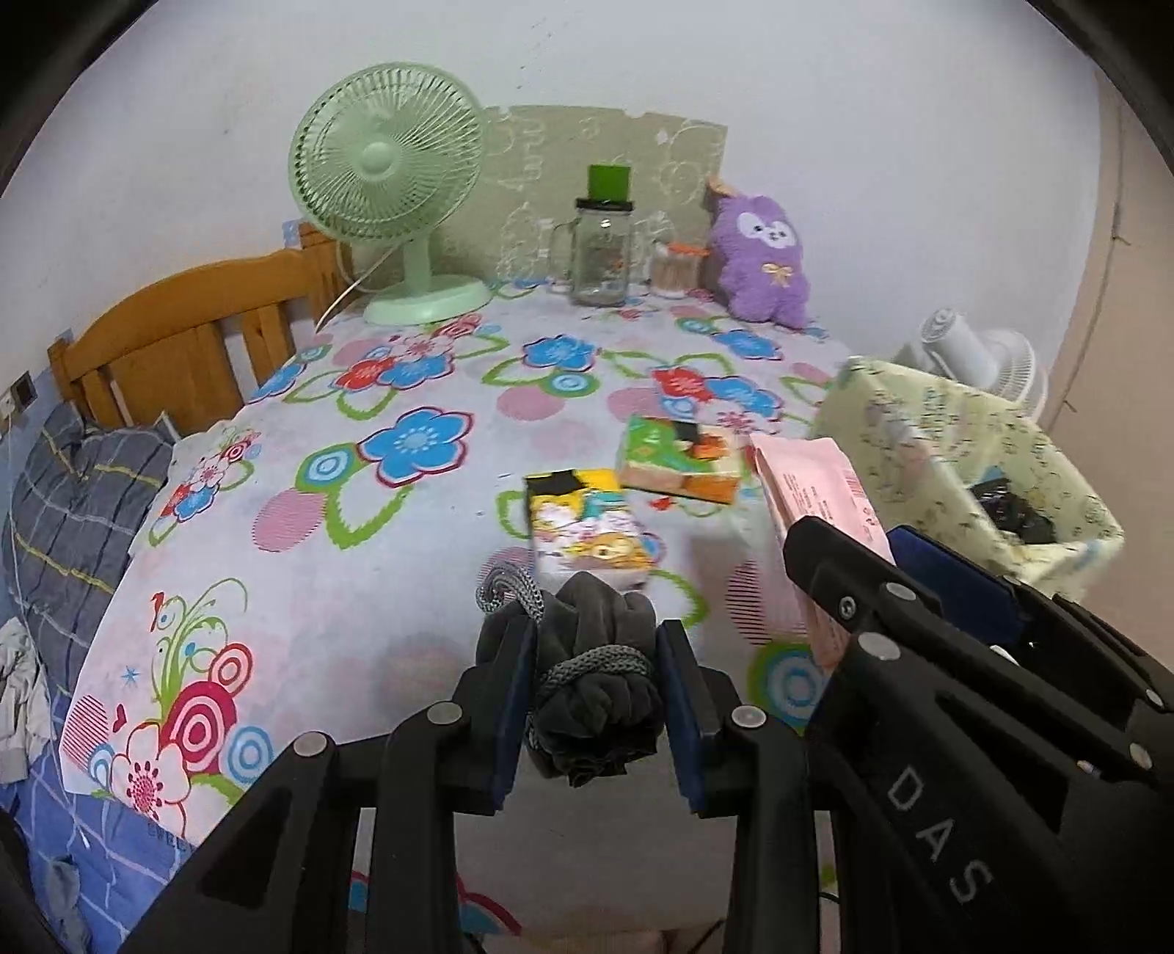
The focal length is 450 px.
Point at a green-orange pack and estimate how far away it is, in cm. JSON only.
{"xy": [679, 459], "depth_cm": 26.9}
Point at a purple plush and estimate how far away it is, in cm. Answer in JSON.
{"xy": [760, 257], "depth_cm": 51.1}
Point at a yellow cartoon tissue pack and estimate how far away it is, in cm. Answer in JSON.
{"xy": [588, 525], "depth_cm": 21.8}
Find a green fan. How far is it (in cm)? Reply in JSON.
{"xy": [389, 184], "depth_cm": 33.1}
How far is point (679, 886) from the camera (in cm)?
12.2
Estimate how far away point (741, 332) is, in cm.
51.4
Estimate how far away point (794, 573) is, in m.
0.115
